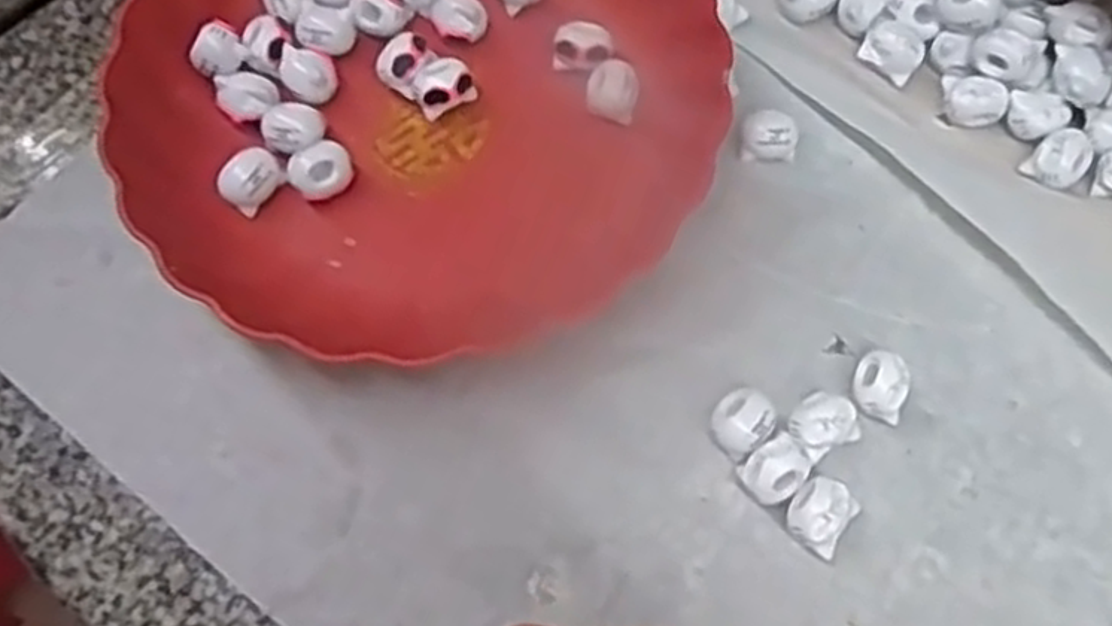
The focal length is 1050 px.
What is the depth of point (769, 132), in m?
0.443
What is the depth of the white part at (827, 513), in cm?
38.4
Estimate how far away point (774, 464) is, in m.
0.381
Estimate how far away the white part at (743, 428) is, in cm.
39.7
